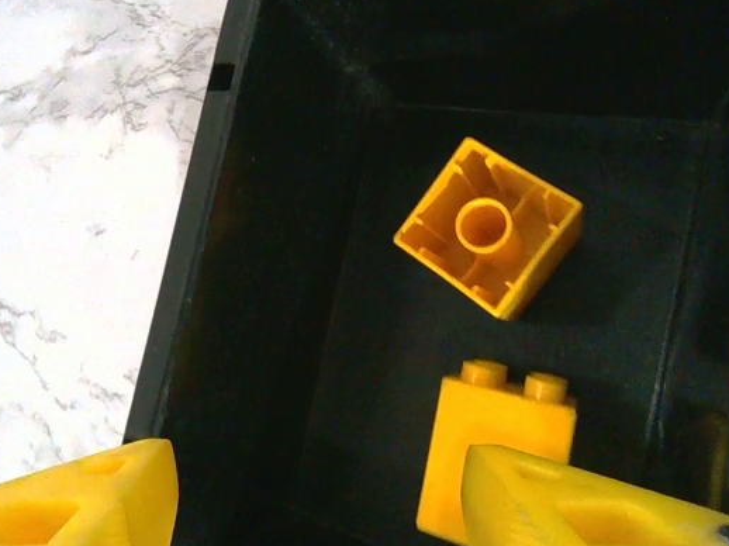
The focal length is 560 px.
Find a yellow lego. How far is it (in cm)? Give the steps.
Location: (493, 228)
Edges: (452, 283), (532, 174)
Span in the image = √((532 − 452)² + (283 − 174)²) = 135 px
Real span ≈ 3.1 cm
Distance from the camera = focal length × real span / span in the image = 560 × 3.1 / 135 = 12.9 cm
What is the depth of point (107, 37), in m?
0.267
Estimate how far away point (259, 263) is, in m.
0.145
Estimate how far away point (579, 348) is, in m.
0.157
